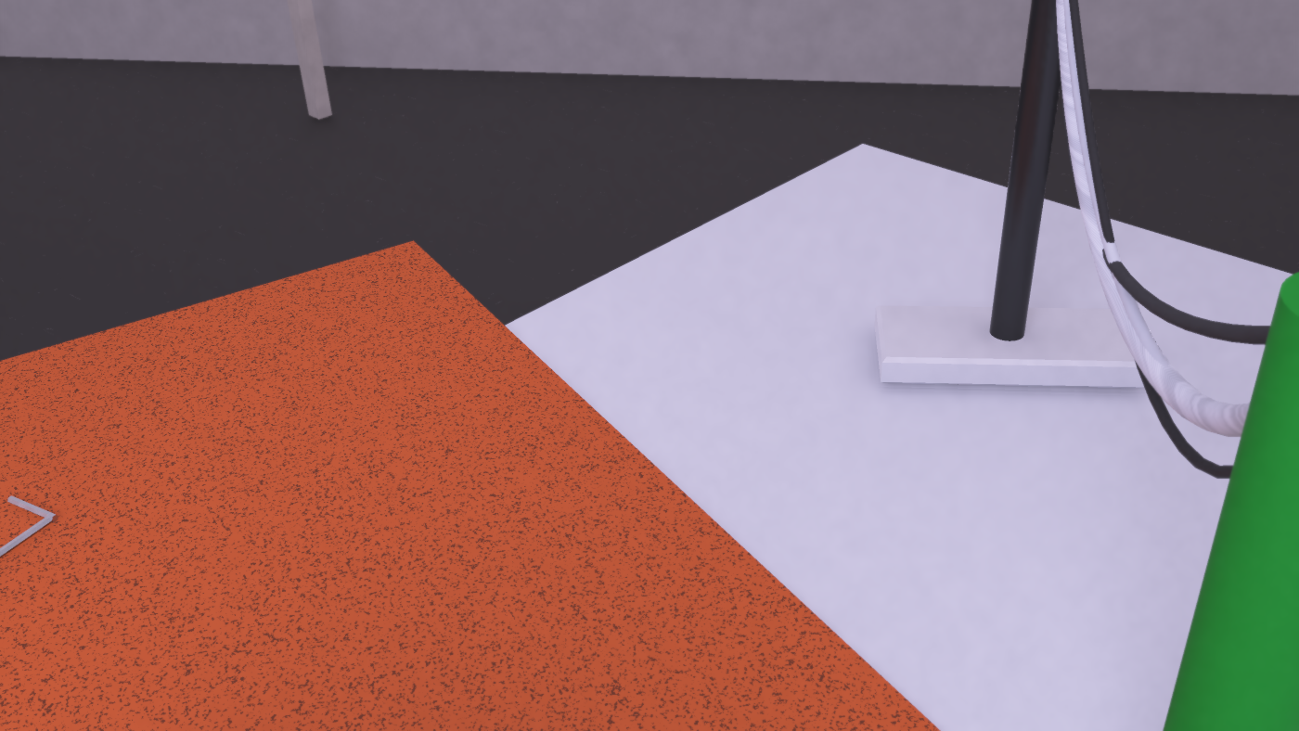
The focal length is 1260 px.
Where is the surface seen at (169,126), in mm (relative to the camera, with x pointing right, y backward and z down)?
(-988, -2601, -492)

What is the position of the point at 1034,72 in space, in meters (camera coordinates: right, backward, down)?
(0.163, -0.537, -0.124)

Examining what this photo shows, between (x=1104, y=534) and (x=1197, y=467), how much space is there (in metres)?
0.19

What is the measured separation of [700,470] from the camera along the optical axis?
557 millimetres

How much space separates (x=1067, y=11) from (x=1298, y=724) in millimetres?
301

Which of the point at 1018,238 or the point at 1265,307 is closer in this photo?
the point at 1018,238

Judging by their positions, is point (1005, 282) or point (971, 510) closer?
point (971, 510)

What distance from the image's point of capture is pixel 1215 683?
0.941ft

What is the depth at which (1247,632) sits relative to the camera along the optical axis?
0.28 meters

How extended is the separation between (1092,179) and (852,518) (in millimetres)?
167

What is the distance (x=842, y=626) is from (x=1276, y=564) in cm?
22.5

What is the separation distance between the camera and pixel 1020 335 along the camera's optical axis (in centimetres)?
60.6

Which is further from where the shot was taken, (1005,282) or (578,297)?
(578,297)

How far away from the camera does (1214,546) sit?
0.28m

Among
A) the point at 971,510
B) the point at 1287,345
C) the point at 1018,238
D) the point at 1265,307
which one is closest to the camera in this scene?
the point at 1287,345

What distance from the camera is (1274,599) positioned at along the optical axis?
10.52 inches

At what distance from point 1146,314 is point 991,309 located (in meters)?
0.09

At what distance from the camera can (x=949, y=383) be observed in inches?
23.68

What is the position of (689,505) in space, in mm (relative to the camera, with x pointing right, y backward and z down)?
(17, -534, 59)

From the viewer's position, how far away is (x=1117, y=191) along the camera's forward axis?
218.0 centimetres

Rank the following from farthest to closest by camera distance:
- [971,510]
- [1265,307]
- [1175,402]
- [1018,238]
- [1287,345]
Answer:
[1265,307] → [1018,238] → [971,510] → [1175,402] → [1287,345]

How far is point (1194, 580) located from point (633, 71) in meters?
2.39

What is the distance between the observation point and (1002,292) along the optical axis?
23.44 inches
